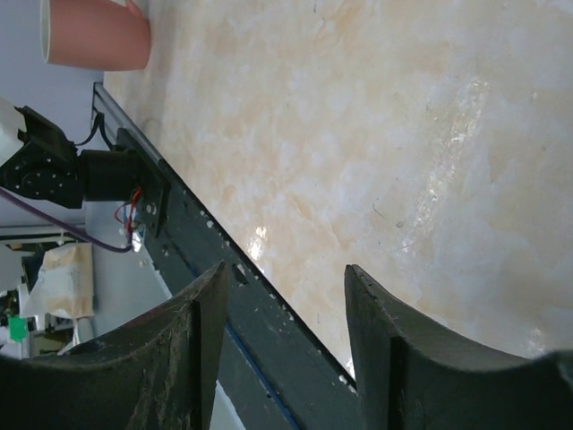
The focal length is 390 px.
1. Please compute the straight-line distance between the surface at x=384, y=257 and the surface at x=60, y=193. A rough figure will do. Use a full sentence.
Between the surface at x=384, y=257 and the surface at x=60, y=193, the distance is 0.37 m.
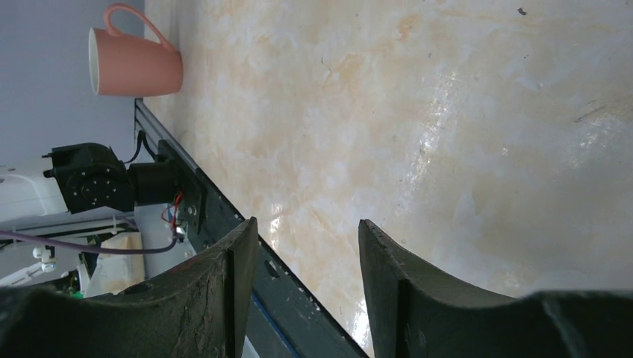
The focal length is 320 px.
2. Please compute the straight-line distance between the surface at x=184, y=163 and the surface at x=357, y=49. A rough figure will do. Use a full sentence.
Between the surface at x=184, y=163 and the surface at x=357, y=49, the distance is 0.35 m.
